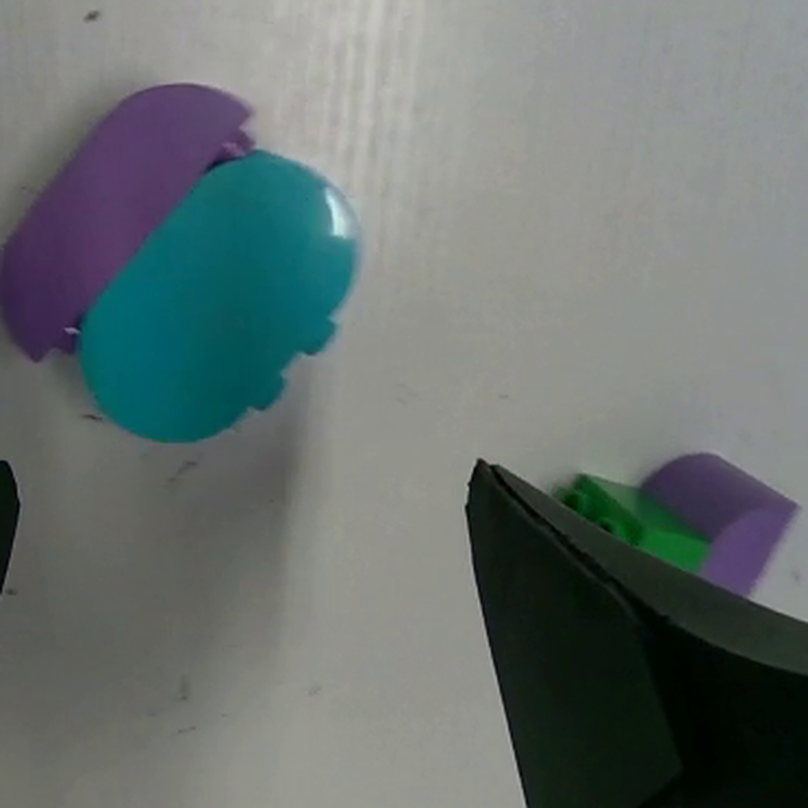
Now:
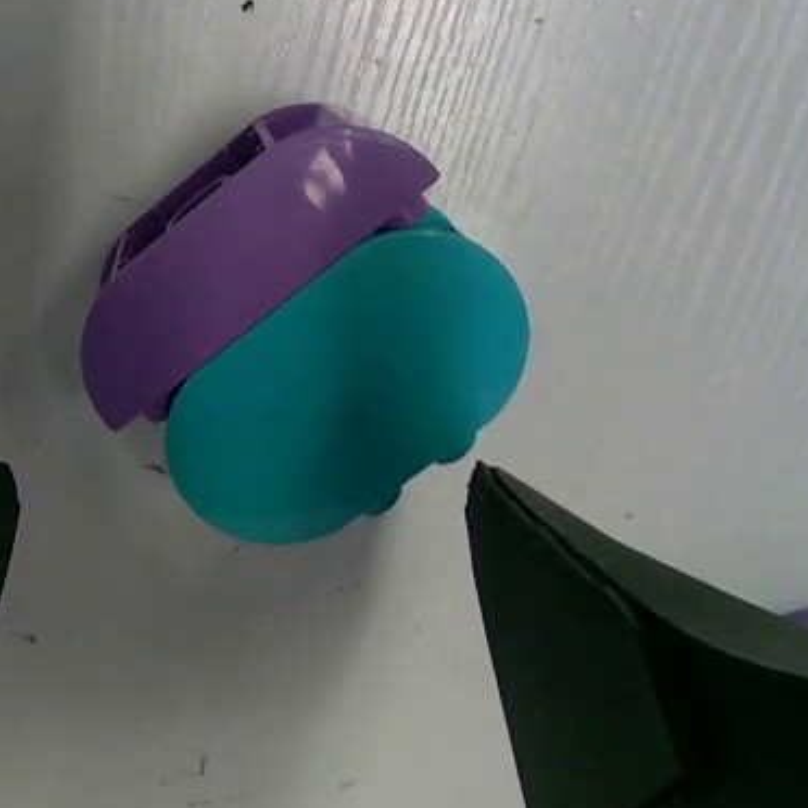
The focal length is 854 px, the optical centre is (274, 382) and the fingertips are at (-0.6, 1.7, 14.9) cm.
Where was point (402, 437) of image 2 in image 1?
[271, 333]
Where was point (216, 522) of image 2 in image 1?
[134, 429]
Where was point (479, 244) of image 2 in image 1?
[298, 162]
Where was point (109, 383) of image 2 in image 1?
[24, 322]
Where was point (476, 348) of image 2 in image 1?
[313, 248]
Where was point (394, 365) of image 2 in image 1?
[251, 272]
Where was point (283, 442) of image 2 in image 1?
[176, 351]
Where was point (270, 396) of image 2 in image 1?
[158, 314]
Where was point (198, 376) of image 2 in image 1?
[98, 307]
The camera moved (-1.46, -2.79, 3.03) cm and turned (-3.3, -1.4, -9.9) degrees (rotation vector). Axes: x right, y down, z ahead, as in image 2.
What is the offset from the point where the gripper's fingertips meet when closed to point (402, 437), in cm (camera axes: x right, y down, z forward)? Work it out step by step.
Match in image 1: (271, 333)
Lens distortion: small
Without the rotation = (271, 333) rotated by (3.3, 1.4, 9.9) degrees = (305, 286)
Shift in y = 286 - 437 = -151 px
Pixels from centre = 286 - 382 = -96 px
Depth = (focal length * move down - pixels from centre * move ahead) / shift = (854 * (-2.79) - (-96) * 3.03) / (-151) = (-2382.66 - (-290.88)) / (-151) = -2091.78 / (-151) = 13.9 cm
Right of the camera = (x - centre x) * depth / focal length = (402 - 274) * 13.9 / 854 = 2.1 cm
Down from the camera = (y - centre y) * depth / focal length = (437 - 382) * 13.9 / 854 = 0.9 cm
Offset = (right, down, depth) - fingertips = (2.1, 0.9, 13.9) - (-0.6, 1.7, 14.9) = (2.7, -0.8, -1.0) cm
If I closed now, would that point be between the fingertips? maybe
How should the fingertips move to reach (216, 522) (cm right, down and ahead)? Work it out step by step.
Match in image 1: (134, 429)
Lens distortion: small
Without the rotation = (134, 429) rotated by (3.3, 1.4, 9.9) degrees = (154, 357)
Shift in y = 357 - 522 = -165 px
Pixels from centre = 357 - 382 = -25 px
Depth = (focal length * move down - pixels from centre * move ahead) / shift = (854 * (-2.79) - (-25) * 3.03) / (-165) = (-2382.66 - (-75.75)) / (-165) = -2306.91 / (-165) = 14.0 cm
Right of the camera = (x - centre x) * depth / focal length = (216 - 274) * 14.0 / 854 = -1.0 cm
Down from the camera = (y - centre y) * depth / focal length = (522 - 382) * 14.0 / 854 = 2.3 cm
Offset = (right, down, depth) - fingertips = (-1.0, 2.3, 14.0) - (-0.6, 1.7, 14.9) = (-0.4, 0.6, -0.9) cm
If I closed now, would that point be between the fingertips? yes
